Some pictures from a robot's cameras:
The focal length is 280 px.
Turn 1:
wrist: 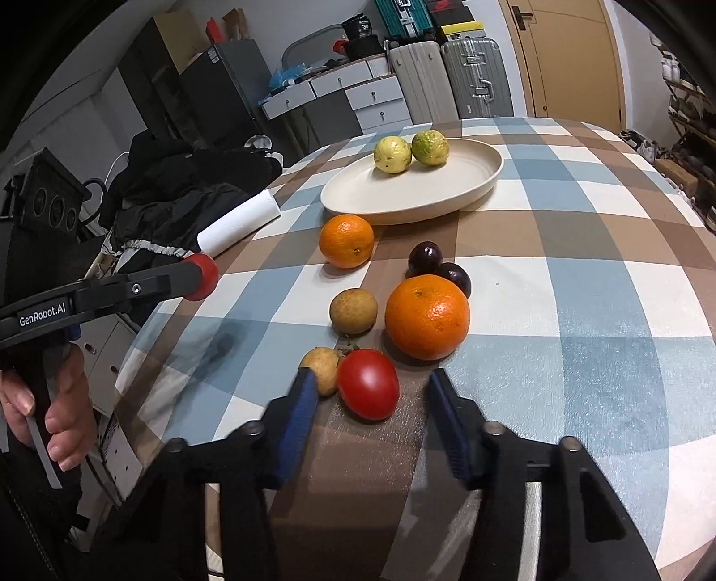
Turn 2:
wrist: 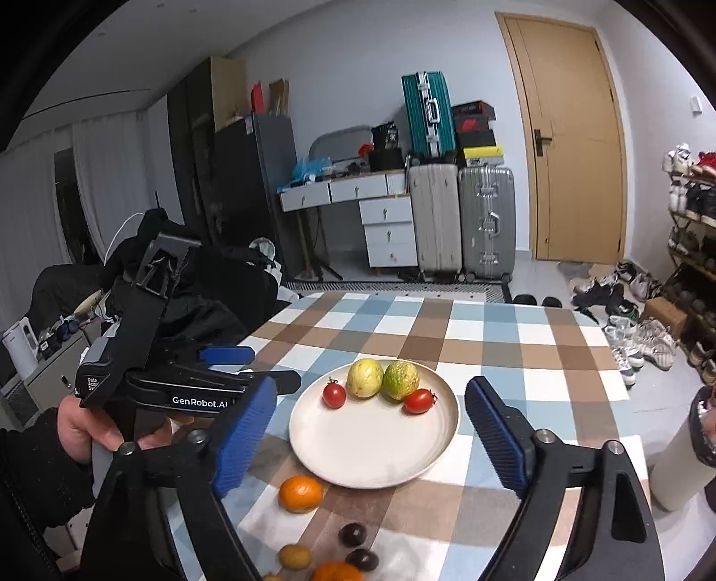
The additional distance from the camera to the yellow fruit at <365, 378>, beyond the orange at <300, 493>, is 5 in.
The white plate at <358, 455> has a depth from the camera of 11 in.
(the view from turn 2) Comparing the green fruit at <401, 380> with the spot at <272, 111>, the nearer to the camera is the green fruit at <401, 380>.
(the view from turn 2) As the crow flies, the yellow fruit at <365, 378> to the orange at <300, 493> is 6 in.
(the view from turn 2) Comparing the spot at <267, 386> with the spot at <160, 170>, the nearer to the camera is the spot at <267, 386>.
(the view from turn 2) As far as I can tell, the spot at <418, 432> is 11 in from the camera.
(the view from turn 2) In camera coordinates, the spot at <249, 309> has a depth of 30 in.
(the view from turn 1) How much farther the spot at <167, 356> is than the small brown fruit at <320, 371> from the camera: 4 in.
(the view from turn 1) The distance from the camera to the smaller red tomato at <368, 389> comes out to 5 in.
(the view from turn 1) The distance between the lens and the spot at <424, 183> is 11 in.
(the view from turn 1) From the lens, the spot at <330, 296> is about 8 in away.
